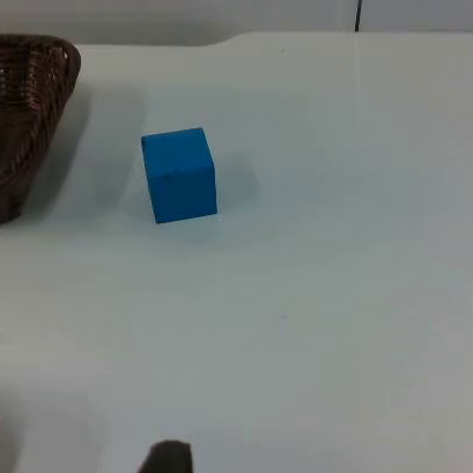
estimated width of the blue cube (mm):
49
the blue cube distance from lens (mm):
516
